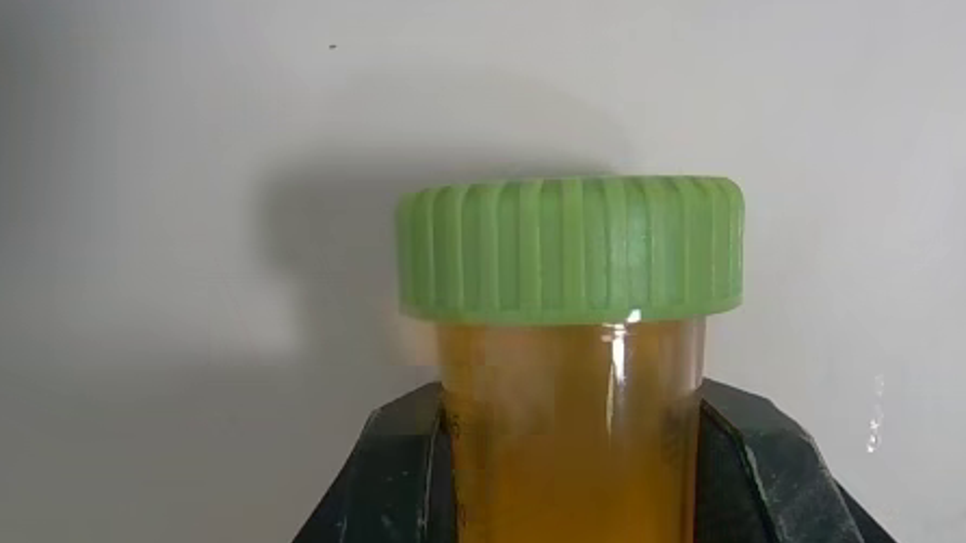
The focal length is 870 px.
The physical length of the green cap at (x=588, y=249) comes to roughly 0.03 m.
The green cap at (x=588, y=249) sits 0.08 m from the camera.
